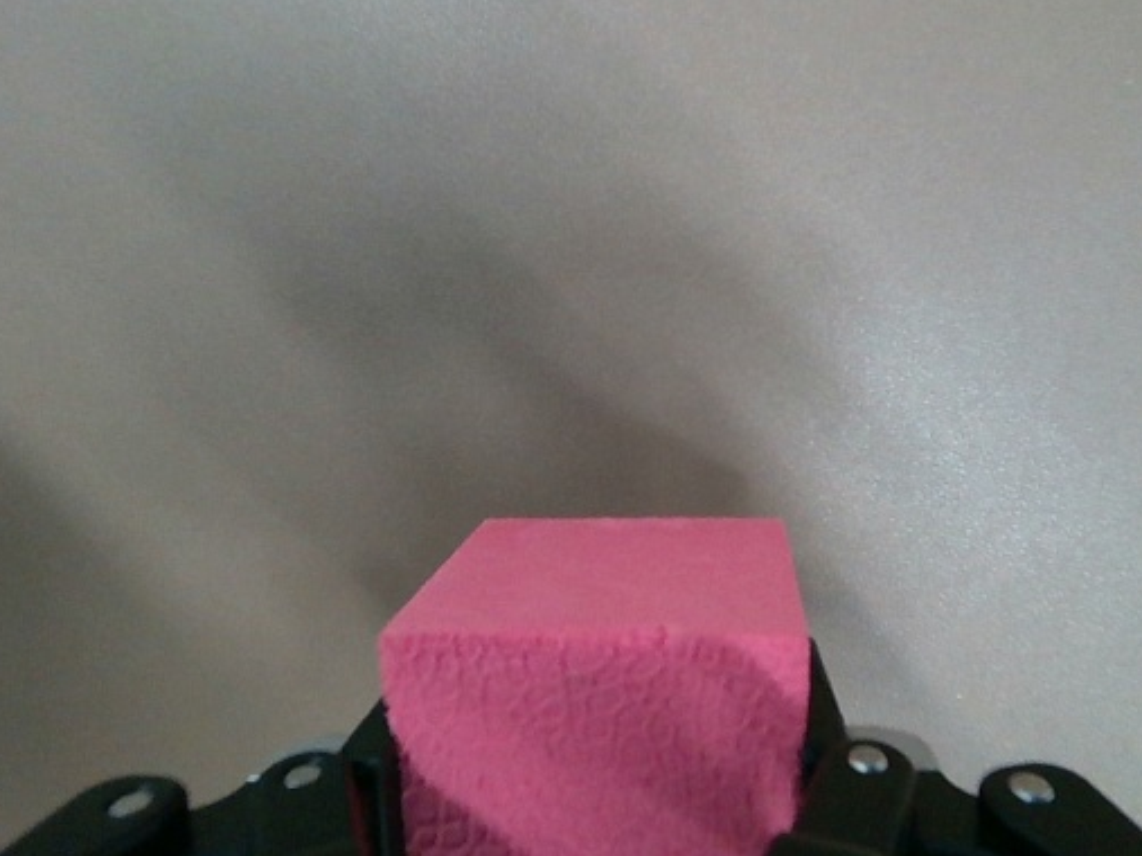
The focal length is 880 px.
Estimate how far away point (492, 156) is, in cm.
20.4
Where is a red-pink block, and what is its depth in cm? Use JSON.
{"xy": [595, 681], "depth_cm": 11.7}
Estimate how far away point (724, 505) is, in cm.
20.3
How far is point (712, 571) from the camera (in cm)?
14.2
